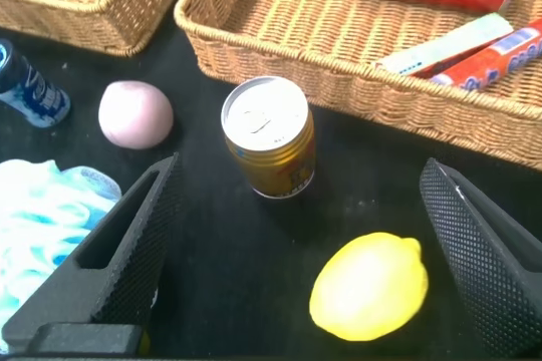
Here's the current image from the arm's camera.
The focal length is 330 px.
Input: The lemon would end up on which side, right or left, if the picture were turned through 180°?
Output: left
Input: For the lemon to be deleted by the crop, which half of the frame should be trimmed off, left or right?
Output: right
